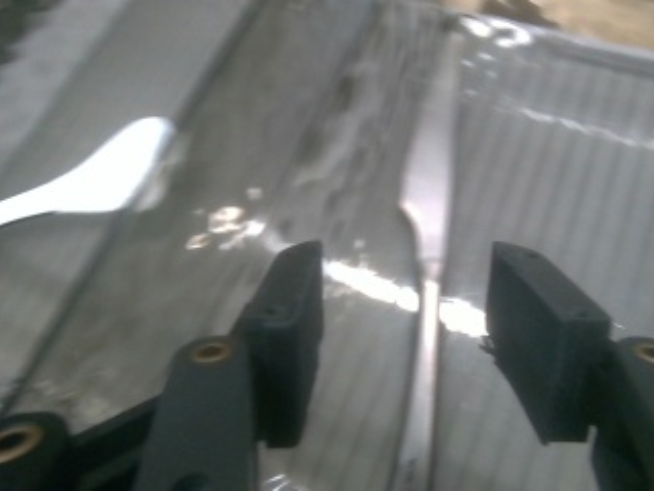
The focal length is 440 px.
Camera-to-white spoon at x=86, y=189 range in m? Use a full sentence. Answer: In this image, the depth of the white spoon at x=86, y=189 is roughly 0.219 m.
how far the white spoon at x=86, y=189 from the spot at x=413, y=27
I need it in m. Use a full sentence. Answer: The actual distance between the white spoon at x=86, y=189 and the spot at x=413, y=27 is close to 0.183 m.
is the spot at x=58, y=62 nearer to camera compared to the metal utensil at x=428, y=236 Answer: no
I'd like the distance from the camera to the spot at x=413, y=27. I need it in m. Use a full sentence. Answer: The spot at x=413, y=27 appears at a camera distance of 0.231 m.
